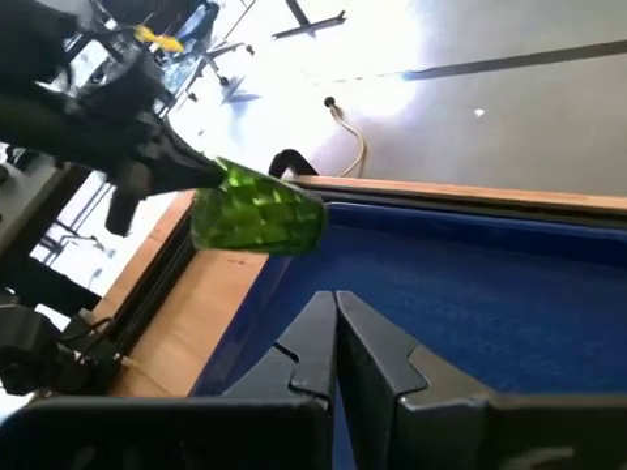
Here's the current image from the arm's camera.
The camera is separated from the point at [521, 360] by 34cm.
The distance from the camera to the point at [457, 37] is 218cm.
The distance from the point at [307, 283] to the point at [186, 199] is 37cm.
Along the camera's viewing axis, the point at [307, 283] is 51cm out.
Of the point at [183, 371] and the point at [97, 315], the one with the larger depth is the point at [97, 315].
